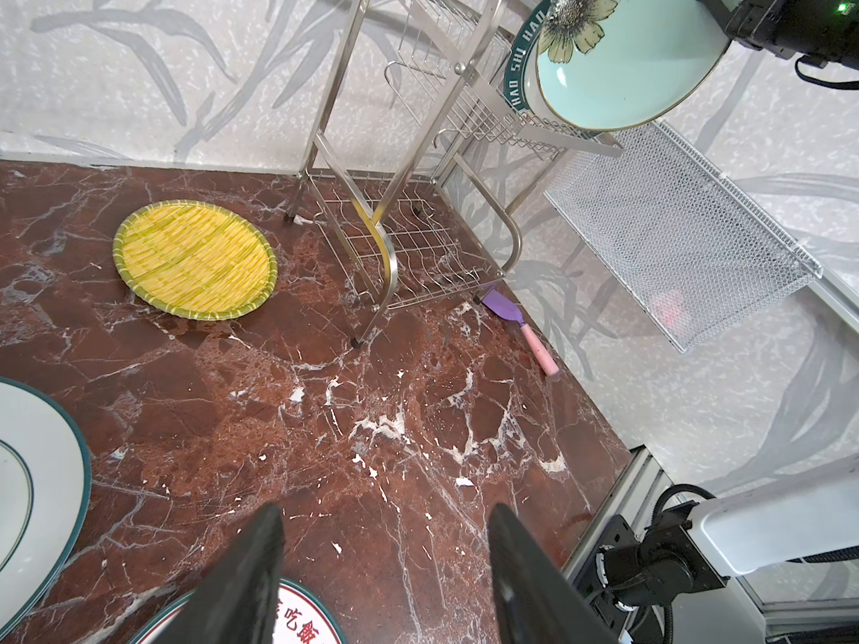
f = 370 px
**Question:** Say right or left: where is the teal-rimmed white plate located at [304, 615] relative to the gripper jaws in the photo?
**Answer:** left

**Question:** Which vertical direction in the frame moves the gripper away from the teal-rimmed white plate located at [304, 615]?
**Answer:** up

